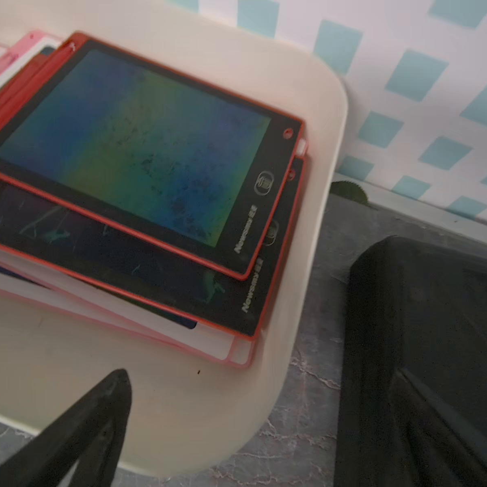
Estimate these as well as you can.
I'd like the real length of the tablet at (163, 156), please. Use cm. 21.9
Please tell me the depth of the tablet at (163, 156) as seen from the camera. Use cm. 21.0
